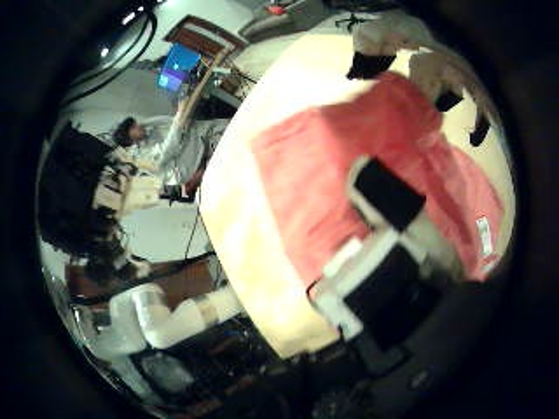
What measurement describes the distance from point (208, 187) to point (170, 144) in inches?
29.34

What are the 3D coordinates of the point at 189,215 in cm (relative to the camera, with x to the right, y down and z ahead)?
(-134.0, 15.2, 183.5)

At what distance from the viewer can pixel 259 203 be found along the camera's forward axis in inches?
10.98

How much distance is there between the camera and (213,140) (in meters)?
1.079

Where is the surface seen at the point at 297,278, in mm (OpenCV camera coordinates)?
(41, 130, 215)

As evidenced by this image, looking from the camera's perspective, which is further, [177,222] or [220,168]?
[177,222]

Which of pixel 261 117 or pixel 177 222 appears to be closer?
pixel 261 117

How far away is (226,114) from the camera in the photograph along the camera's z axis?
1.391 metres

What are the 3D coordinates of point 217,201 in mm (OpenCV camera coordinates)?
(-180, -13, 390)

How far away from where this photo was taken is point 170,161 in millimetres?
909

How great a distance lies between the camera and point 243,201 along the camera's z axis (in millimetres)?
310

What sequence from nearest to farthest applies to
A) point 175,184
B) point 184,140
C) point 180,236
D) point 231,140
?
point 231,140
point 184,140
point 175,184
point 180,236

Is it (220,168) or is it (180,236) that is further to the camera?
(180,236)

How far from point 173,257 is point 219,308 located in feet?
4.824

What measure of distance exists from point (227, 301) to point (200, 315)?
9.1 centimetres

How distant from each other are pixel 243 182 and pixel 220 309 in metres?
0.346

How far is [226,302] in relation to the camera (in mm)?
301

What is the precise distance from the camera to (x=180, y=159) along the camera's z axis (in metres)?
0.946

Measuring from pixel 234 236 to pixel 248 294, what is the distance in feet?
0.504

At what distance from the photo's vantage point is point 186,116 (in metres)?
0.714

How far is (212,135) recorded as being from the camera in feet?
3.324

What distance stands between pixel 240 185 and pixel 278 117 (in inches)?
7.29

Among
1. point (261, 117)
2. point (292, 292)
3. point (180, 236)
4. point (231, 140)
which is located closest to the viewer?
point (292, 292)
